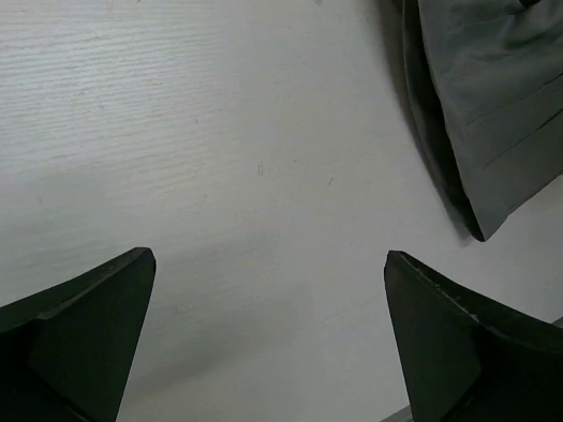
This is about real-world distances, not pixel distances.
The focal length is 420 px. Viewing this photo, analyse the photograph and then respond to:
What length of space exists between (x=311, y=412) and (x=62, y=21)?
0.913 feet

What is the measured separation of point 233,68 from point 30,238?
0.146 meters

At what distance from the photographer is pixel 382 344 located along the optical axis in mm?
309

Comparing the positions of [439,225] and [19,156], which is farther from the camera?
[439,225]

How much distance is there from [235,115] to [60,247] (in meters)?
0.122

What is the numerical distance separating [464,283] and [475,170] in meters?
0.093

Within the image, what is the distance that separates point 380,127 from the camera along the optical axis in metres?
0.304

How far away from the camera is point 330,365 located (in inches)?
11.42

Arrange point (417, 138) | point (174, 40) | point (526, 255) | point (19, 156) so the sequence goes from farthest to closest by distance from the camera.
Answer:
point (526, 255) > point (417, 138) > point (174, 40) > point (19, 156)

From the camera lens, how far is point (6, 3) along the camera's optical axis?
20.3 centimetres

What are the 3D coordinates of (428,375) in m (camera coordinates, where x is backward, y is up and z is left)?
(-0.106, -0.042, -0.037)

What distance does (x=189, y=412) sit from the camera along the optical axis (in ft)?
0.810

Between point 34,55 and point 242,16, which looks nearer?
point 34,55

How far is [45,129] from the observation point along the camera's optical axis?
0.693 ft

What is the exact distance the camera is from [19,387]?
2.98 inches

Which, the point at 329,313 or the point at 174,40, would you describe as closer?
the point at 174,40

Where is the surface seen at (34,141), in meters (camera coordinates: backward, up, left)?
(-0.209, 0.035, 0.123)

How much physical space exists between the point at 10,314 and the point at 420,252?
0.287 meters

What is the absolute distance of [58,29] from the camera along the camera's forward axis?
213 millimetres

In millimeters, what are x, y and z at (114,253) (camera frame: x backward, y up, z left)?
(-227, -23, 90)

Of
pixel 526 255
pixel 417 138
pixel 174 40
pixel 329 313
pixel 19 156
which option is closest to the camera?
pixel 19 156

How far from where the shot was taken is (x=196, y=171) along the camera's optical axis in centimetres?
24.6

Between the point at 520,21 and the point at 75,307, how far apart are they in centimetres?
38.4
